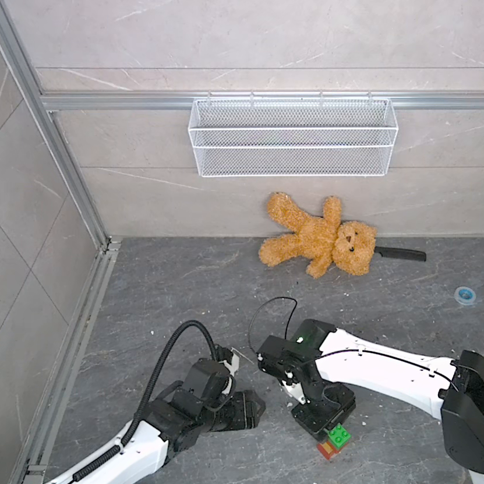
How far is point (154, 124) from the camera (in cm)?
99.5
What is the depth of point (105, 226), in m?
1.24
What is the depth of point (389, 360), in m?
0.55
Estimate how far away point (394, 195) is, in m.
1.16
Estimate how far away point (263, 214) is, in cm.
117.7
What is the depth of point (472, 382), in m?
0.54
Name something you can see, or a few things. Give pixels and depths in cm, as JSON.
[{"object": "white wire mesh basket", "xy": [367, 139], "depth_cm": 90.7}, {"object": "brown teddy bear", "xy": [327, 243], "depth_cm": 113.6}, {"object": "black comb", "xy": [418, 255], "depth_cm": 119.9}, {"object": "blue tape roll", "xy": [464, 295], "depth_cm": 110.1}]
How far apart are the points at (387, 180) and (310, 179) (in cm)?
20.6
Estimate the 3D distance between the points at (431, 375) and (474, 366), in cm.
5.1
